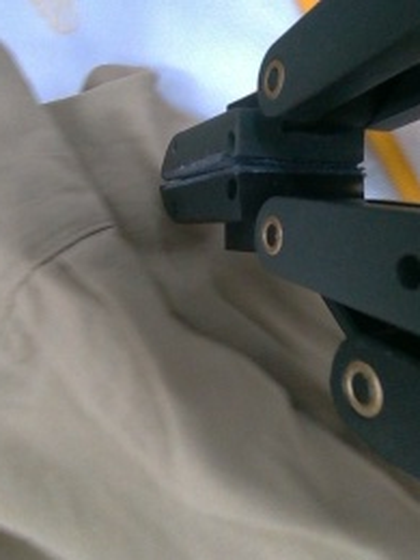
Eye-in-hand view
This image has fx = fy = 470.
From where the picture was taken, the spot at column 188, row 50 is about 13.6 cm away.
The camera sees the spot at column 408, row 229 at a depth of 5.1 cm.
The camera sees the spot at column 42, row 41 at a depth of 15.7 cm.
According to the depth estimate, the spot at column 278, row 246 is 7.4 cm from the camera.
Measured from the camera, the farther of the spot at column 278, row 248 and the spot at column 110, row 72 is the spot at column 110, row 72.
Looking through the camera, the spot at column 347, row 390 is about 6.3 cm away.
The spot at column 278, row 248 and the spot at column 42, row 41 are 13.5 cm apart.
